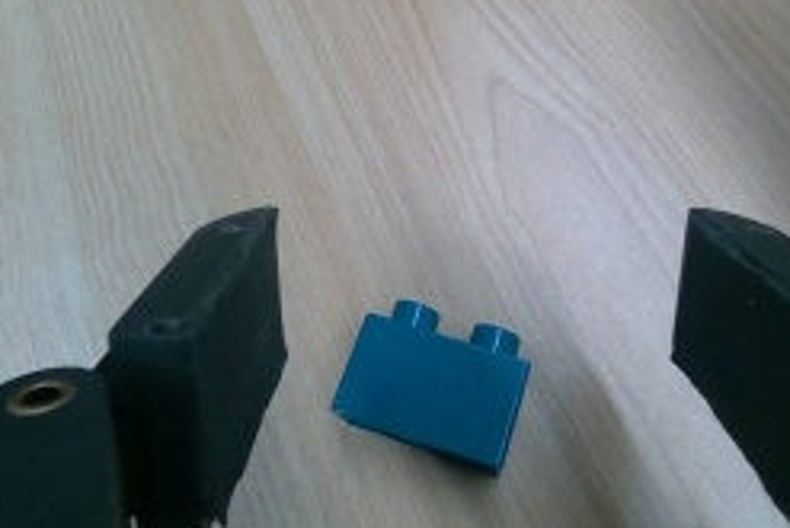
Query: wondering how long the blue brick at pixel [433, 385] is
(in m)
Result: 0.031
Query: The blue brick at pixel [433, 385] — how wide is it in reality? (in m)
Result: 0.020
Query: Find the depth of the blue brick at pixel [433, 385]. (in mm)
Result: 123
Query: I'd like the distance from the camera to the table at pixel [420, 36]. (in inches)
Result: 6.9
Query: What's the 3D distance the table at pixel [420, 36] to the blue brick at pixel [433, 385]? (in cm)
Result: 9.1
